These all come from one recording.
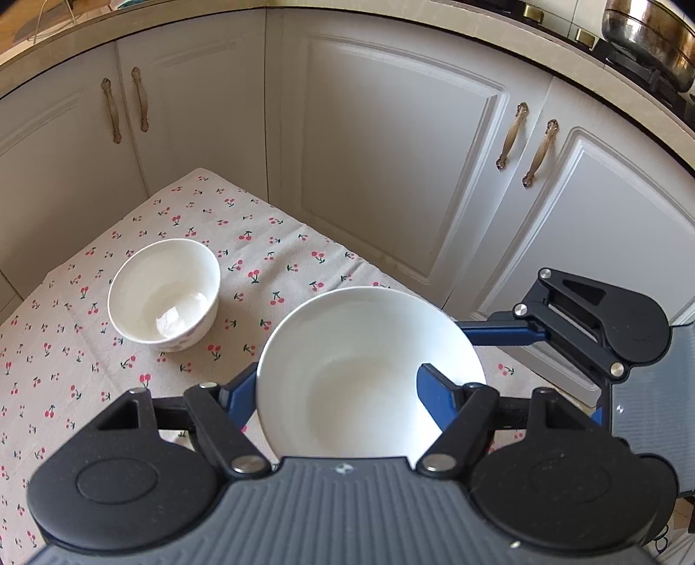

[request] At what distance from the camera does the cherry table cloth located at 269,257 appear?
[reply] 0.330 m.
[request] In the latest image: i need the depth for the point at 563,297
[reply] 0.142 m.
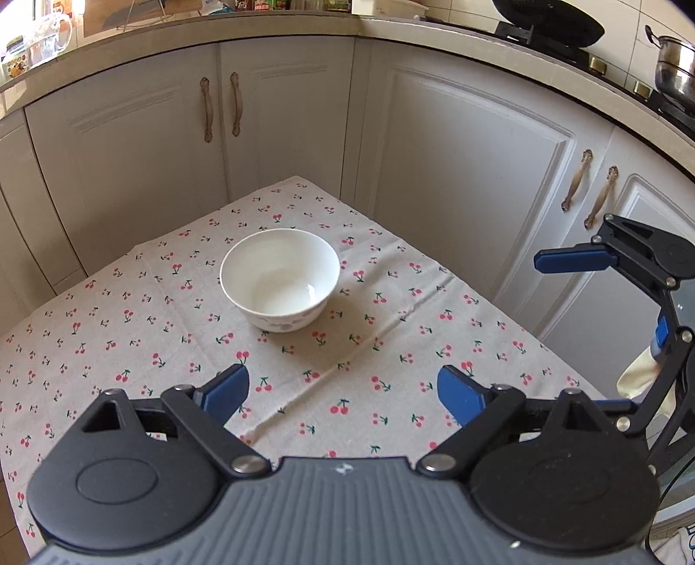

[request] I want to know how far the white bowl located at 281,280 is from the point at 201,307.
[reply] 0.089 m.
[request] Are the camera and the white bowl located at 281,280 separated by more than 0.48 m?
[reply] No.
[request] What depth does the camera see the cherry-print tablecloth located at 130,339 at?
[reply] 0.273 m.
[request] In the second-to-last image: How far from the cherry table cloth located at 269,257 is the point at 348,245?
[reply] 0.603 m.
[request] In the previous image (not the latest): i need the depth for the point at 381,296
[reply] 0.160 m.
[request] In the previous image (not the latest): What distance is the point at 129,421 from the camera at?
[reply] 0.075 m.
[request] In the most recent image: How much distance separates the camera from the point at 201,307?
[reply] 0.310 m.
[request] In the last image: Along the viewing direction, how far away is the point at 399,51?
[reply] 0.576 m.
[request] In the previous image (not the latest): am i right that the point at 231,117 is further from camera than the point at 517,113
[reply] Yes.
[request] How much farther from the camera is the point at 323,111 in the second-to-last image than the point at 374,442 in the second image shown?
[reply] 0.425 m.
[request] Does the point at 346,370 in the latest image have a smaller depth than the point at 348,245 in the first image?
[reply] Yes.
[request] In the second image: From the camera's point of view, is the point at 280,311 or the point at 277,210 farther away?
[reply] The point at 277,210.
